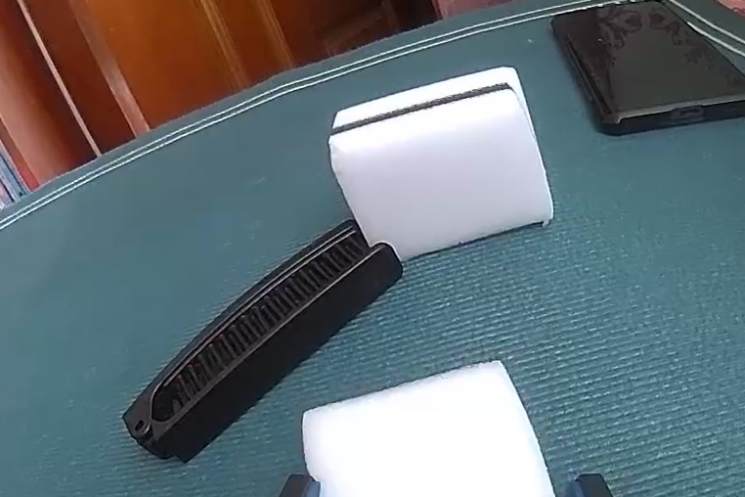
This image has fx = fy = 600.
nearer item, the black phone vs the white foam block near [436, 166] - the white foam block
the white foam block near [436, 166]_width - 5.9 cm
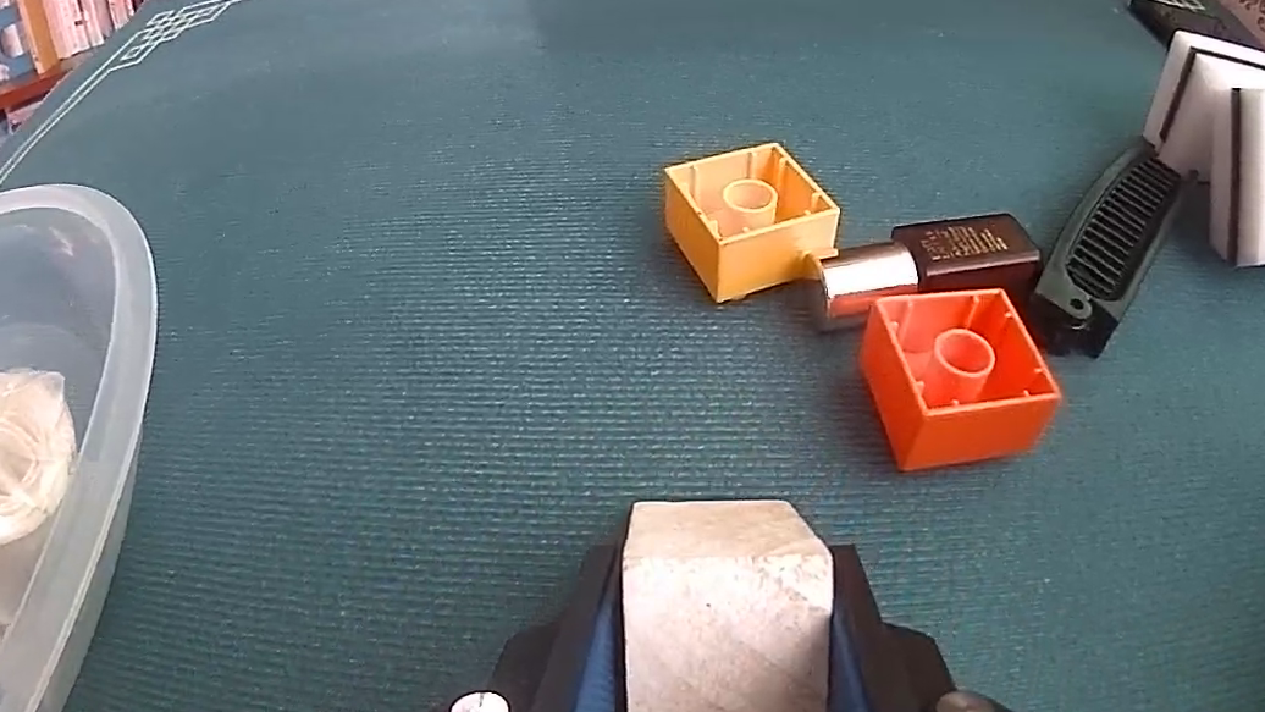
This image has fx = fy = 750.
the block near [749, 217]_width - 3.8 cm
